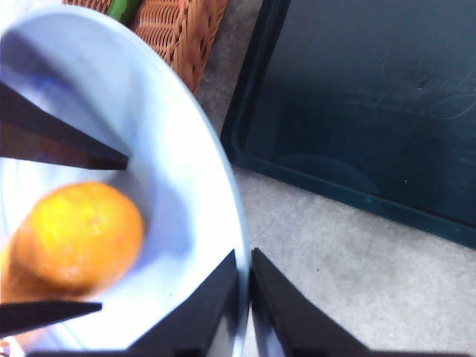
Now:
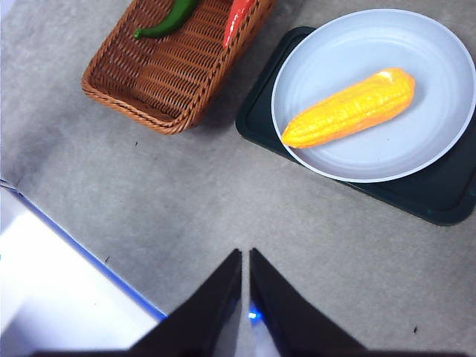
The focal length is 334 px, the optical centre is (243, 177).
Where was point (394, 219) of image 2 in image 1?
out of view
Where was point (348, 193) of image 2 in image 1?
[421, 243]
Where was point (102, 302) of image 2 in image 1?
out of view
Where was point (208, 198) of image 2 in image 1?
hidden
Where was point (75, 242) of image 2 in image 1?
hidden
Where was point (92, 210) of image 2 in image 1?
hidden
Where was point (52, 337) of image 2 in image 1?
out of view
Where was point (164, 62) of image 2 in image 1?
hidden
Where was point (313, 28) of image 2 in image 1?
out of view
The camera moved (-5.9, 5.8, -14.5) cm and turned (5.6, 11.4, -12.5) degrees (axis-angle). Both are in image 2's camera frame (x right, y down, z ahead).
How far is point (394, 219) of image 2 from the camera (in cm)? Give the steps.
Same point in image 1: out of view, so can't triangulate
Depth by eye ~ 32.8 cm
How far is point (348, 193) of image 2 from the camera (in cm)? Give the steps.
Same point in image 1: (421, 243)
Lens distortion: small
With the camera's turn undone = (421, 243) rotated by (-5.6, -11.4, 12.5) degrees = (327, 300)
Shift in y = 300 - 193 = 107 px
Pixels from centre = 300 - 177 = 123 px
Depth = (focal length * move down - pixels from centre * move ahead) / shift = (334 * 5.8 - 123 * (-14.5)) / 107 = (1937.2 - (-1783.5)) / 107 = 3720.7 / 107 = 34.8 cm
